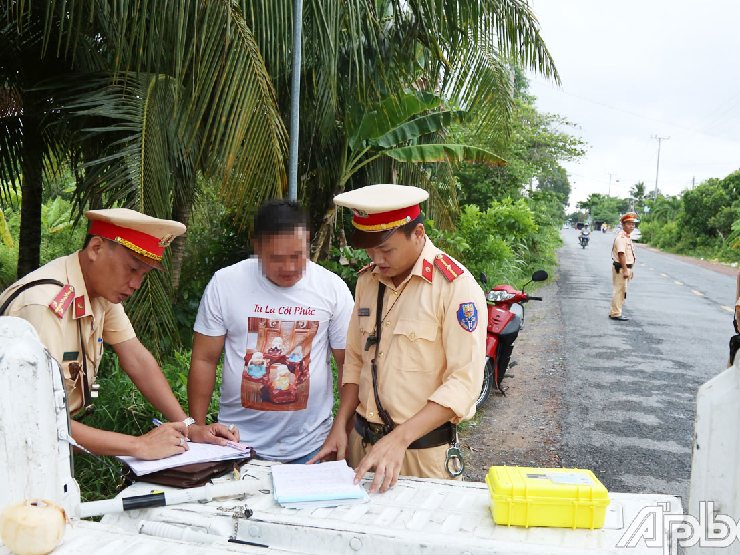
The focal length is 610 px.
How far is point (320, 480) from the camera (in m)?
1.86
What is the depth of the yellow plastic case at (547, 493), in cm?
164.1
